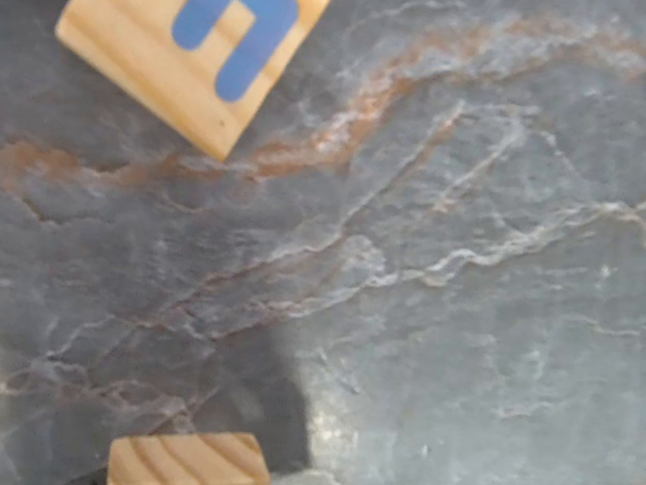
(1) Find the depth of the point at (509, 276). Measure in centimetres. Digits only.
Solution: 11.6
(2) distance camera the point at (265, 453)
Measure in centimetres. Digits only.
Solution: 10.4
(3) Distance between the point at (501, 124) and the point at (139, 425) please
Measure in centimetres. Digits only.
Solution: 9.2
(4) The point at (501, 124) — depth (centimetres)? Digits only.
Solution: 10.7
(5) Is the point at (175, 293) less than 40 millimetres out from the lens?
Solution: No.
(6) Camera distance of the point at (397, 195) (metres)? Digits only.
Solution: 0.102
